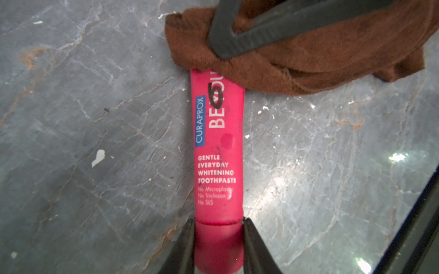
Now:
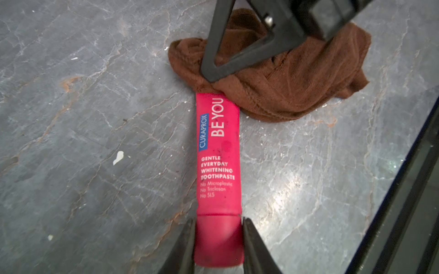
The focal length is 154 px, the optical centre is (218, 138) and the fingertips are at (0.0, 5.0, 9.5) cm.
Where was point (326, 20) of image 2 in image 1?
out of view
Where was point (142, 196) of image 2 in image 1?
[128, 207]
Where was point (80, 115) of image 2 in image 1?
[48, 101]
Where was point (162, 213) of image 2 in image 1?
[152, 228]
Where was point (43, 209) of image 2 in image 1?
[3, 219]
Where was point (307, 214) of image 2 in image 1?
[321, 232]
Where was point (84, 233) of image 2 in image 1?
[56, 250]
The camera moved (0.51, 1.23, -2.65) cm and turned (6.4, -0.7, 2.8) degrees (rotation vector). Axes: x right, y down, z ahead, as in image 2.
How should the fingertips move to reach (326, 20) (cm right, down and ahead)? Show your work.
Match in image 1: out of view, so can't triangulate
Depth: about 7.7 cm
Right of the camera: about 5.5 cm
Down from the camera: about -5.5 cm
From the fingertips = (right, down, depth) - fingertips = (5.5, -5.5, 7.7) - (0.0, 5.0, 9.5) = (5.5, -10.5, -1.8) cm
Between the fingers? no
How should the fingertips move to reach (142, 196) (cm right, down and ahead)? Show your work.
Match in image 1: (128, 207)
Lens distortion: small
Corrected for the turn = (128, 207) rotated by (-6.4, 0.7, -2.8) degrees = (129, 233)
Shift in y = 233 - 196 = 37 px
Pixels from centre = 233 - 138 = 95 px
Depth = (focal length * move down - pixels from centre * move ahead) / shift = (154 * 1.23 - 95 * (-2.65)) / 37 = (189.42 - (-251.75)) / 37 = 441.17 / 37 = 11.9 cm
Right of the camera: about -5.8 cm
Down from the camera: about 4.2 cm
From the fingertips = (right, down, depth) - fingertips = (-5.8, 4.2, 11.9) - (0.0, 5.0, 9.5) = (-5.8, -0.8, 2.4) cm
Between the fingers? no
